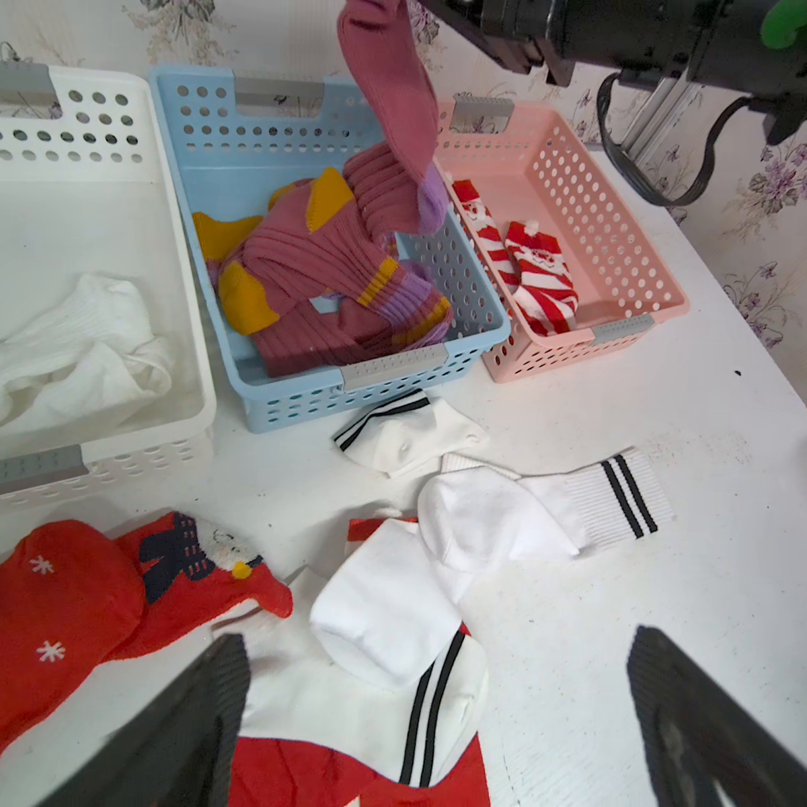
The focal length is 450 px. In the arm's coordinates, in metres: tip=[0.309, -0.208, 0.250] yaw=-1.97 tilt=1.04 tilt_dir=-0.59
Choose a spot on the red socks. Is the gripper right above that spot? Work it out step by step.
Red socks: at (0, 643)
Spot straight below the gripper: (334, 676)
Error right in the picture ~ -0.170 m
Error up in the picture ~ 0.013 m
Picture right, in the arm's axes = (cos(yaw), sin(yaw)) = (cos(-1.97), sin(-1.97)) = (-0.389, -0.921)
Picture up, in the arm's axes = (-sin(yaw), cos(yaw)) = (0.921, -0.389)
Move = error right * picture right + error up * picture up = -0.170 * (-0.389, -0.921) + 0.013 * (0.921, -0.389) = (0.078, 0.152) m
New position = tip + move = (0.309, -0.208) + (0.078, 0.152) = (0.387, -0.056) m
Distance to move = sqrt(0.078**2 + 0.152**2) = 0.171 m
Lined up (within 0.02 m)? 0.171 >= 0.02, so no
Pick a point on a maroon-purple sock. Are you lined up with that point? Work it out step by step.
Maroon-purple sock: at (393, 91)
Spot straight below the gripper: (334, 676)
Error right in the picture ~ -0.015 m, after correcting for the viewing angle (in raw pixels, the point is right of the landing spot)
Error up in the picture ~ 0.295 m
Picture right, in the arm's axes = (cos(yaw), sin(yaw)) = (cos(-1.97), sin(-1.97)) = (-0.389, -0.921)
Picture up, in the arm's axes = (-sin(yaw), cos(yaw)) = (0.921, -0.389)
Move = error right * picture right + error up * picture up = -0.015 * (-0.389, -0.921) + 0.295 * (0.921, -0.389) = (0.278, -0.101) m
New position = tip + move = (0.309, -0.208) + (0.278, -0.101) = (0.587, -0.309) m
Distance to move = sqrt(0.278**2 + (-0.101)**2) = 0.296 m
Lined up (within 0.02 m)? 0.296 >= 0.02, so no
